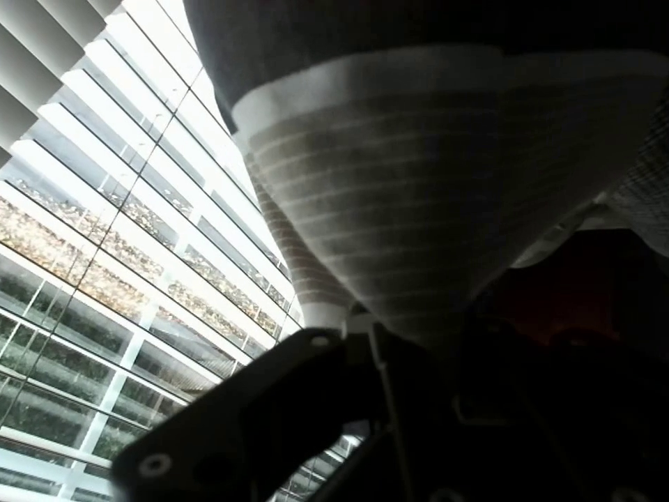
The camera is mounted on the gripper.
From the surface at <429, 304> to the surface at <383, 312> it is 1.0 cm.
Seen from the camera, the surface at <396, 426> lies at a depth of 8.7 cm.
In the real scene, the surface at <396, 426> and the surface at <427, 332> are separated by 3.2 cm, point to point.
